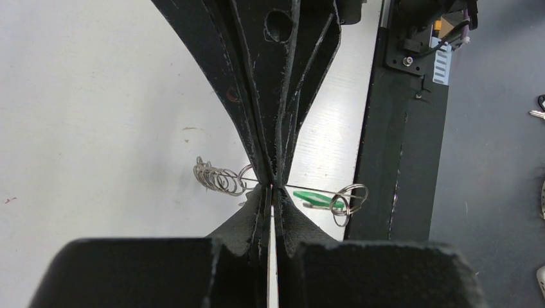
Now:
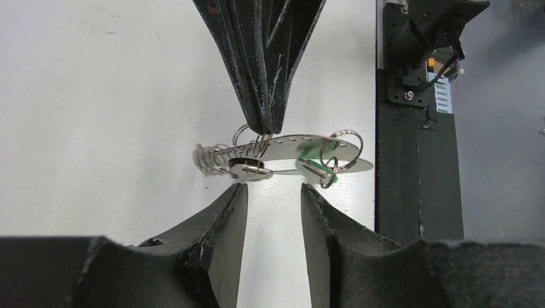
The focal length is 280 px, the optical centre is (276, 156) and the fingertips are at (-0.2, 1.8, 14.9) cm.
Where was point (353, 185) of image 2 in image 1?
[336, 150]
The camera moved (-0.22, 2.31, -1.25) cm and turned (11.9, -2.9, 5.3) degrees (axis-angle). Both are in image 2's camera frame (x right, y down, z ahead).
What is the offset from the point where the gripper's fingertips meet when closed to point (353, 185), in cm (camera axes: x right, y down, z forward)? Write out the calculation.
Match in image 1: (336, 150)
Lens distortion: small
Corrected for the turn = (336, 150) rotated by (-11.9, 2.9, -5.3) degrees = (354, 203)
Shift in y = 203 - 185 = 18 px
Pixels from centre = 203 - 156 = 47 px
Depth = (focal length × move down - pixels from centre × move ahead) / shift = (280 × 2.31 - 47 × (-1.25)) / 18 = (646.8 - (-58.75)) / 18 = 705.55 / 18 = 39.2 cm
Right of the camera = (x - centre x) × depth / focal length = (353 - 276) × 39.2 / 280 = 10.8 cm
Down from the camera = (y - centre y) × depth / focal length = (185 - 156) × 39.2 / 280 = 4.1 cm
From the fingertips = (right, down, depth) - fingertips = (10.8, 4.1, 39.2) - (-0.2, 1.8, 14.9) = (11.0, 2.3, 24.3) cm
Would the fingertips close on that exact spot? no
